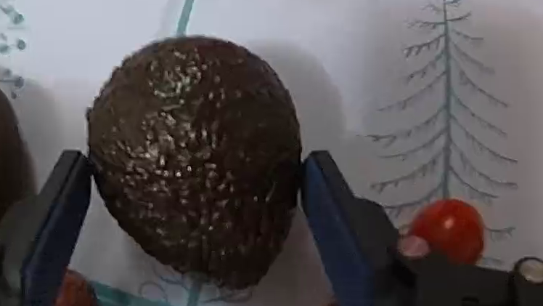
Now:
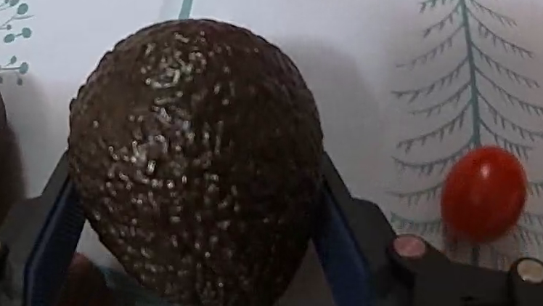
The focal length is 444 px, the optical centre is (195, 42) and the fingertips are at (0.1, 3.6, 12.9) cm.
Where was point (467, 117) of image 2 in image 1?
[439, 163]
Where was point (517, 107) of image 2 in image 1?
[486, 157]
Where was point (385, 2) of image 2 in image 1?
[371, 42]
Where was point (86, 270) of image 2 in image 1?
[79, 282]
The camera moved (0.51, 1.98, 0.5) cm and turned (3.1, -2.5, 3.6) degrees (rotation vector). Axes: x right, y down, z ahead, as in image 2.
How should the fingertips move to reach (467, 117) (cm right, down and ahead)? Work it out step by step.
In image 1: (439, 163)
Lens distortion: too large to triangulate
Depth by eye ≈ 12.6 cm
Right of the camera ≈ 9.0 cm
Down from the camera ≈ 2.5 cm
Offset = (right, down, depth) - fingertips = (9.0, 2.5, 12.6) - (0.1, 3.6, 12.9) = (8.9, -1.1, -0.3) cm
Would the fingertips close on that exact spot? no
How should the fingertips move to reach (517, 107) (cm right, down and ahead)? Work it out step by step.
In image 1: (486, 157)
Lens distortion: too large to triangulate
Depth by eye ≈ 12.3 cm
Right of the camera ≈ 11.2 cm
Down from the camera ≈ 2.2 cm
Offset = (right, down, depth) - fingertips = (11.2, 2.2, 12.3) - (0.1, 3.6, 12.9) = (11.1, -1.4, -0.6) cm
Would the fingertips close on that exact spot? no
